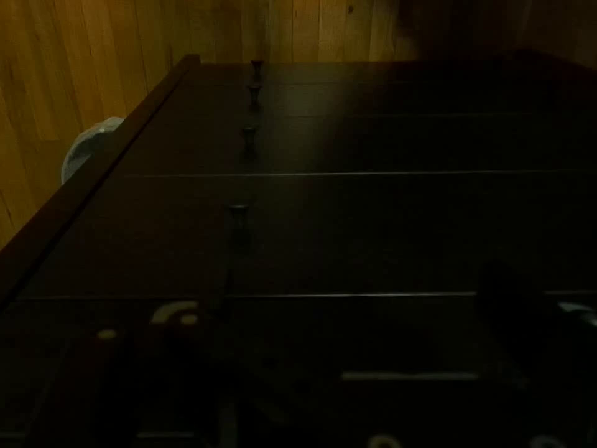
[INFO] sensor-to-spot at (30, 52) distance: 1.145 m
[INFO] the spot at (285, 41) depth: 1.167 m
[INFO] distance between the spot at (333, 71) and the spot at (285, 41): 0.253 m
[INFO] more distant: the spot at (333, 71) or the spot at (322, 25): the spot at (322, 25)
